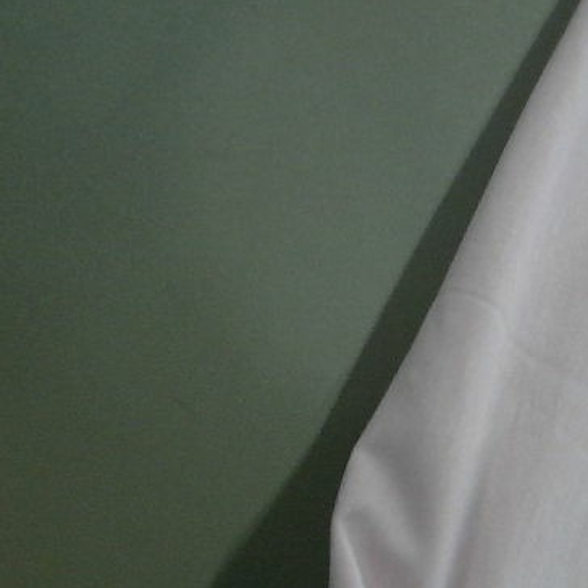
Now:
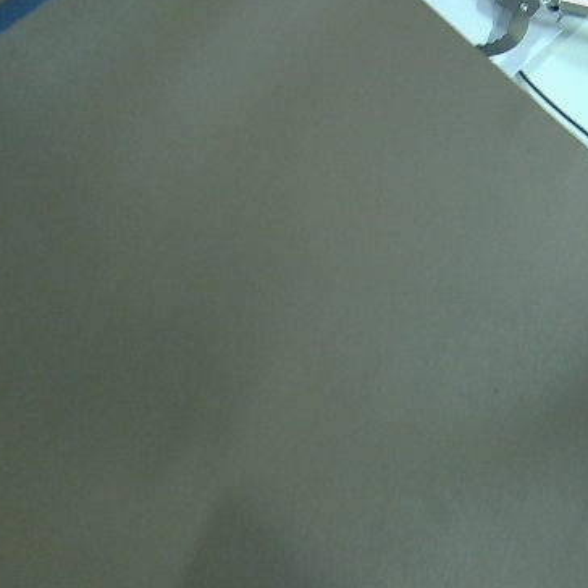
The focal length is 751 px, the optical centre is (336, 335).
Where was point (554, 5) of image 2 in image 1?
out of view
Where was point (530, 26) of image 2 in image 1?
out of view
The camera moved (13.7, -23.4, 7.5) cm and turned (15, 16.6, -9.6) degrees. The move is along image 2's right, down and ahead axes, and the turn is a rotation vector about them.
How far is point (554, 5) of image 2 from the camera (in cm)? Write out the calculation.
In image 1: out of view, so can't triangulate
Depth by eye ≈ 59.3 cm
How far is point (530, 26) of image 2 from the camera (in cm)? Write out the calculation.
In image 1: out of view, so can't triangulate
Depth by eye ≈ 60.2 cm
